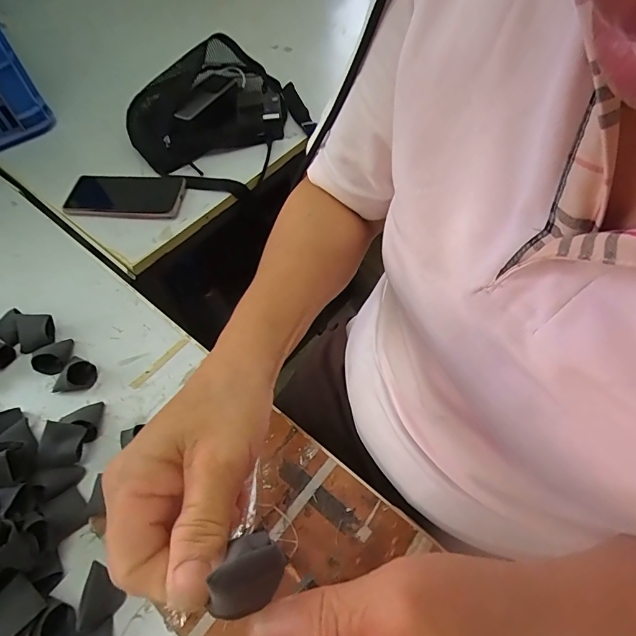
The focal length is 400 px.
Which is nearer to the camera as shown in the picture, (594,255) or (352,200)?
(594,255)

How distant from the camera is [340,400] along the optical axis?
45.9 cm

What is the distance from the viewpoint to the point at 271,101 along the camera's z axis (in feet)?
2.120

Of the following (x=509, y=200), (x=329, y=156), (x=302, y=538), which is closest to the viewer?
(x=509, y=200)

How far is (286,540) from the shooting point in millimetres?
338

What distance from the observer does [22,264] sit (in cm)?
52.9

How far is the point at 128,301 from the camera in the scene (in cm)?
49.3

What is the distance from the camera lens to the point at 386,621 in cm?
13.0

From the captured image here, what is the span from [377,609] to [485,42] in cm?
23.0

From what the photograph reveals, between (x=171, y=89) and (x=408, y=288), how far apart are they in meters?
0.623

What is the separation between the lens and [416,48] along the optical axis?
0.196 m

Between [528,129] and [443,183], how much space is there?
0.048 meters

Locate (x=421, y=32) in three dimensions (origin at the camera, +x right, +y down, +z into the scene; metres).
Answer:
(0.049, -0.136, 0.190)

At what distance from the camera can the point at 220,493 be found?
161mm

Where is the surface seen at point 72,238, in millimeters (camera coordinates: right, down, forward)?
(-337, -109, 549)

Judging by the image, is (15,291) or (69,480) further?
(15,291)

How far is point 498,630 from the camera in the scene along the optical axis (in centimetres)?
13.8

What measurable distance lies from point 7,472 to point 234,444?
0.297 meters

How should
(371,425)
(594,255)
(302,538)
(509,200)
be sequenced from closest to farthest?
(594,255) → (509,200) → (302,538) → (371,425)

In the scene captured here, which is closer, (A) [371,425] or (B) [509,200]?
(B) [509,200]

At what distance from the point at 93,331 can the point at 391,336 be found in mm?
352

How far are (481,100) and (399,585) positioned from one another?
0.207 metres

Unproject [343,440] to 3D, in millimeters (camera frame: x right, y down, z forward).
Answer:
(29, 139, 451)
